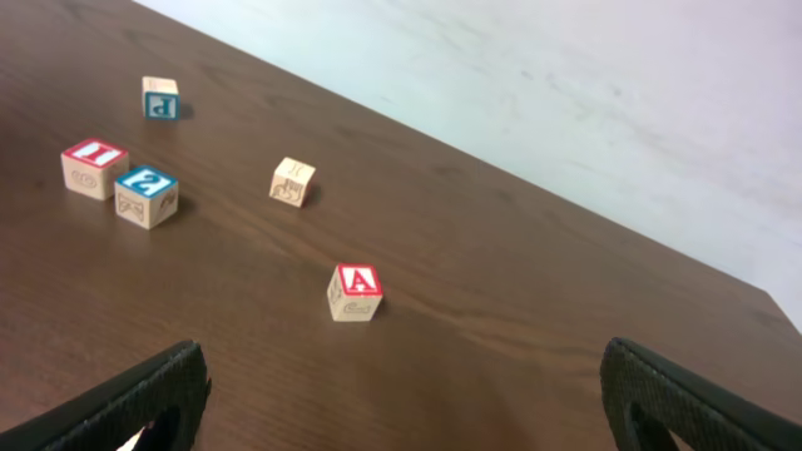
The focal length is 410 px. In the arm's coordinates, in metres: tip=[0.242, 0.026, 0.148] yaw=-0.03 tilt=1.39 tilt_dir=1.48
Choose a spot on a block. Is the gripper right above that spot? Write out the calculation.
Block: at (93, 160)
Spot straight below the gripper: below the picture
Error right in the picture ≈ -0.191 m
Error up in the picture ≈ 0.200 m
Picture right, in the arm's axes = (cos(yaw), sin(yaw)) = (cos(-0.03), sin(-0.03)) = (1.000, -0.030)
Picture up, in the arm's axes = (-sin(yaw), cos(yaw)) = (0.030, 1.000)
Move = error right × picture right + error up × picture up = -0.191 × (1.000, -0.030) + 0.200 × (0.030, 1.000) = (-0.185, 0.206) m
Goal = tip + move = (0.242, 0.026) + (-0.185, 0.206) = (0.057, 0.232) m
Distance to move = √((-0.185)² + 0.206²) = 0.277 m
Lined up (within 0.02 m)? 0.277 ≥ 0.02, so no
